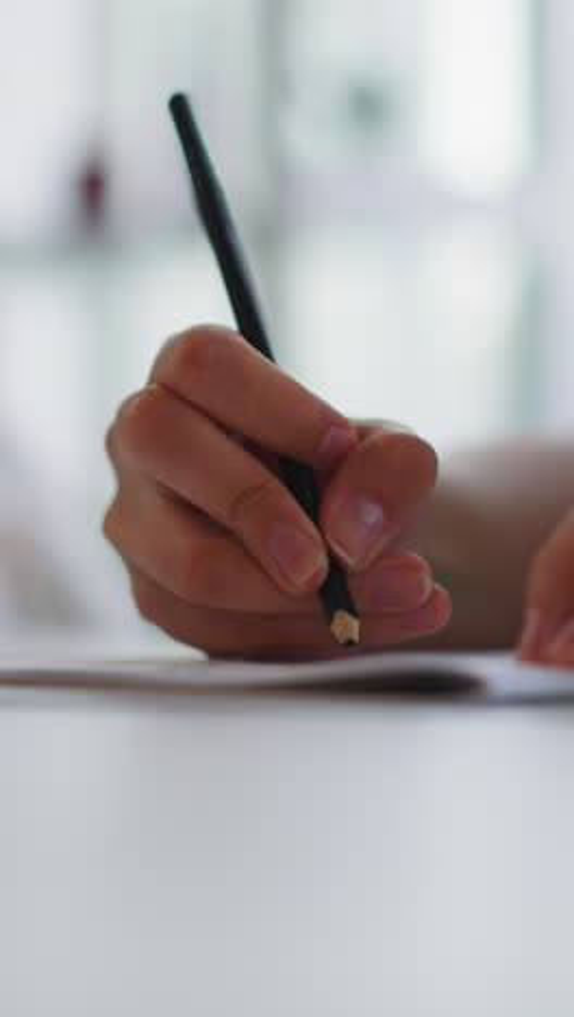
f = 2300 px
camera to the black pencil at (257, 342) distance pls
In mm, please. No need to be exact.
622 millimeters
